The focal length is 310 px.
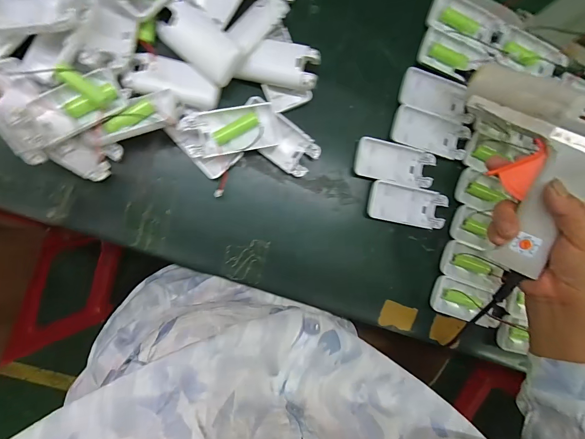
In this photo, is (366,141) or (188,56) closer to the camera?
(188,56)

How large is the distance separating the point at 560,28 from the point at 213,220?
44.7 cm

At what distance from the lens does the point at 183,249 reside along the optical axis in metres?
0.34

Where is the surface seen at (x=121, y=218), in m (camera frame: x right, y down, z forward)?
(-0.184, -0.001, 0.331)

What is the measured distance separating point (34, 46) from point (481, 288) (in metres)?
0.56

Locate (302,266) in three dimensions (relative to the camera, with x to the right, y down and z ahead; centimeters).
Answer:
(1.2, 5.6, 36.2)

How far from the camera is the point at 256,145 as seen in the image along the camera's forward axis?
32.9cm

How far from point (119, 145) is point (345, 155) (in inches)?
9.79

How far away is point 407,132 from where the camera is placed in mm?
365

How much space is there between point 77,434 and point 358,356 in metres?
0.18

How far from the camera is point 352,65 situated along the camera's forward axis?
0.36 meters

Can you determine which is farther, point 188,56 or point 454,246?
point 454,246

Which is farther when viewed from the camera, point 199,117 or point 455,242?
point 455,242

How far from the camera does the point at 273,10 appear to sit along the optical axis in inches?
12.43

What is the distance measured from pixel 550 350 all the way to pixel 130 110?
47.0 cm

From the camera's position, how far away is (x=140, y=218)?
33.3 cm

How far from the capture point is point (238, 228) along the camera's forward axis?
0.35 meters

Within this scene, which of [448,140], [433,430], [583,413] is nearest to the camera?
[433,430]

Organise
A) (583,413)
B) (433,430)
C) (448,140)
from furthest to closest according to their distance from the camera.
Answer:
1. (448,140)
2. (583,413)
3. (433,430)

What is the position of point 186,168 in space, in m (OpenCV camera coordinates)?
(-0.117, -0.056, 0.338)

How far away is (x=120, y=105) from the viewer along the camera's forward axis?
11.76 inches

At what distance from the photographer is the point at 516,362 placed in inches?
15.73

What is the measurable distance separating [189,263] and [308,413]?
0.656 feet
